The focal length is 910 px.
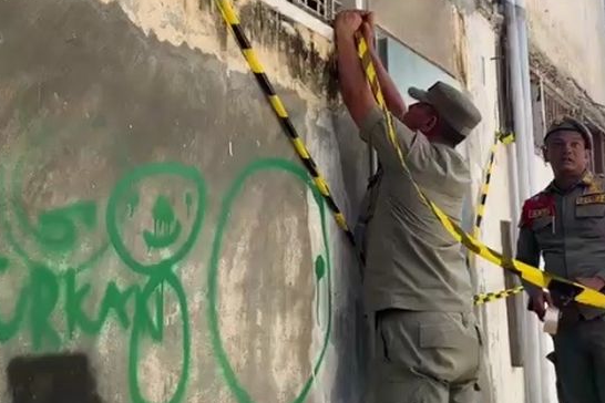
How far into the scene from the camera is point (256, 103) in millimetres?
3314

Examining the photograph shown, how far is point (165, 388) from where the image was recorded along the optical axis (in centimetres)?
275

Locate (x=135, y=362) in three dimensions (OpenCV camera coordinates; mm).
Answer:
(-478, 462, 2620)

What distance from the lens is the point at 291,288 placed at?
11.2ft

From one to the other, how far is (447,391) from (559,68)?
484cm

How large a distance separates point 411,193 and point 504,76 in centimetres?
283

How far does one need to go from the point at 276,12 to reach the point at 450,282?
1.28 meters

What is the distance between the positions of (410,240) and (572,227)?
1201 mm

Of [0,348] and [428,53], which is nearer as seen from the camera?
[0,348]

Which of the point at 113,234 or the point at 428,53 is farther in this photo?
the point at 428,53

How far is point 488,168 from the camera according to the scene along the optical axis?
18.5ft

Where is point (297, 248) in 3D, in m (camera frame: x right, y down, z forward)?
(-0.02, 0.18, 3.48)

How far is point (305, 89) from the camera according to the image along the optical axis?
12.0 ft

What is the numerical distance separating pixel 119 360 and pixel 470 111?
6.15 ft

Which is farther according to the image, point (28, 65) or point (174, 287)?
point (174, 287)

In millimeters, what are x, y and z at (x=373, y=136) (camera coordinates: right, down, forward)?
(277, -251, 3532)

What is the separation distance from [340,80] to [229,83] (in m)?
0.80

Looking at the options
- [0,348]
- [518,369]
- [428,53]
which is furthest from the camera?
[518,369]

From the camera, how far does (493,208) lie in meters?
5.68

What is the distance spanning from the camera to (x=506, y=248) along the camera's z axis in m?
5.78

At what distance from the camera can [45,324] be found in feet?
7.68

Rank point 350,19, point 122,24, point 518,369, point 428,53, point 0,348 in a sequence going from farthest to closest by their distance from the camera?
point 518,369, point 428,53, point 350,19, point 122,24, point 0,348

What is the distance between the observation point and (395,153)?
3.49 meters
